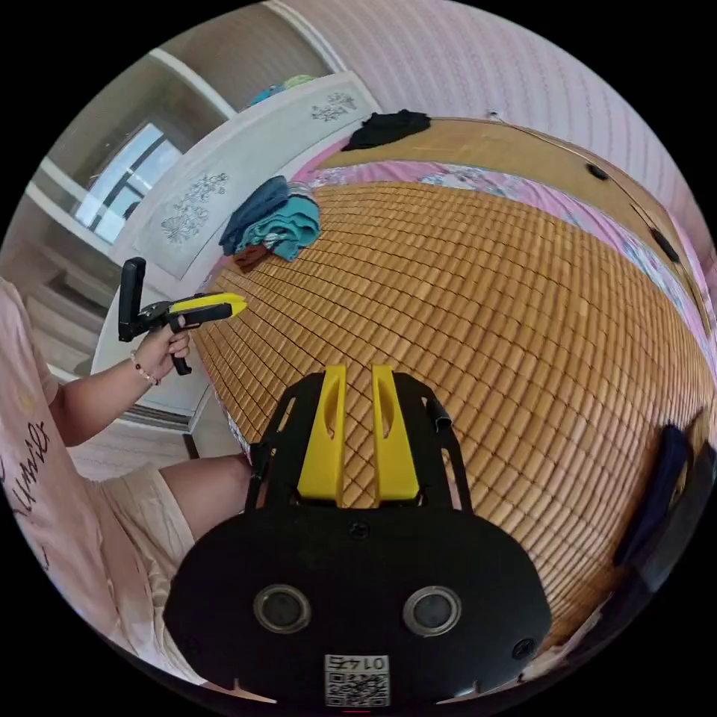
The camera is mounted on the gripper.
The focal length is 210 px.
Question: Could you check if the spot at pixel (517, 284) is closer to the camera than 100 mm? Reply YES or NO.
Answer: NO.

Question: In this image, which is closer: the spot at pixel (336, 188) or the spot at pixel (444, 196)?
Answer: spot at pixel (444, 196)

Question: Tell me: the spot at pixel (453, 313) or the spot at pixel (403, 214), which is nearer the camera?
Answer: spot at pixel (453, 313)

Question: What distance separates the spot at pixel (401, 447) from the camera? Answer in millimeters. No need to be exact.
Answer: 72

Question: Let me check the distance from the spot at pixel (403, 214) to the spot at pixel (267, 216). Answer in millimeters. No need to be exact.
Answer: 409

